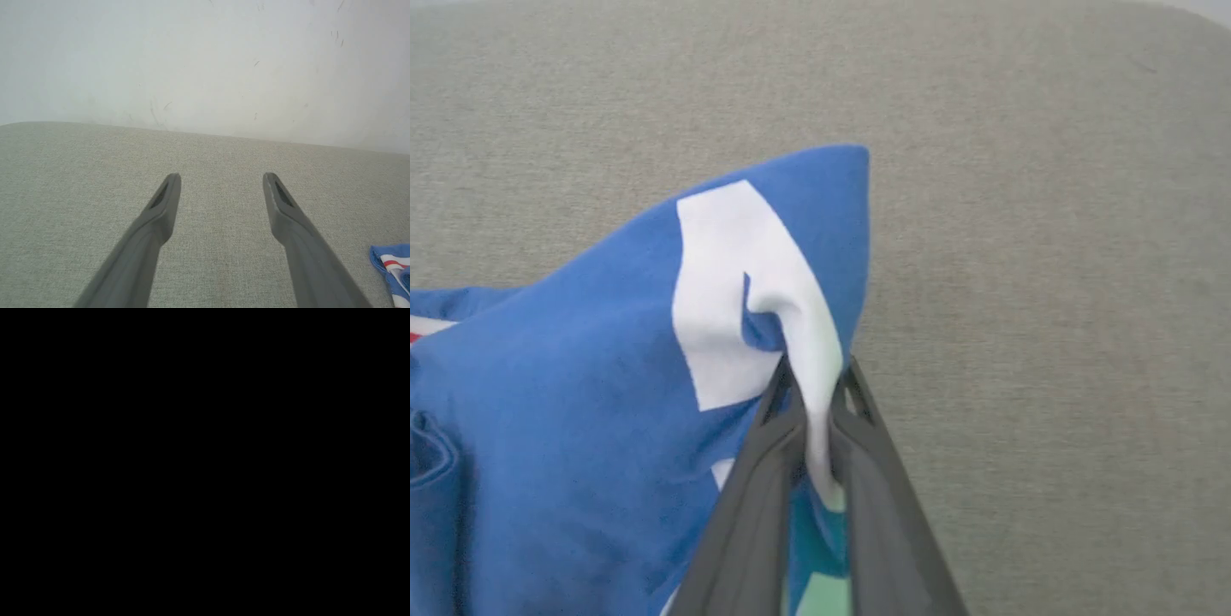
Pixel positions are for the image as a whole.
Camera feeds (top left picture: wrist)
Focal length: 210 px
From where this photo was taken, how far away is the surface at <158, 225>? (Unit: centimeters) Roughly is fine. 8 cm, roughly.
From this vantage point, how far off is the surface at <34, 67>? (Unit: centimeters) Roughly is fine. About 51 cm.
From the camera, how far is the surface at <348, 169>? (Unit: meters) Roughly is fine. I'd say 0.36 m.
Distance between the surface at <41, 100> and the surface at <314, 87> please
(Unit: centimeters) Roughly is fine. I get 68 cm.
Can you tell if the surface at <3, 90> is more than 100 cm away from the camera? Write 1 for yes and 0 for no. 0
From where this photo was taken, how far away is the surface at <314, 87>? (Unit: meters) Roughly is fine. Looks like 0.49 m.
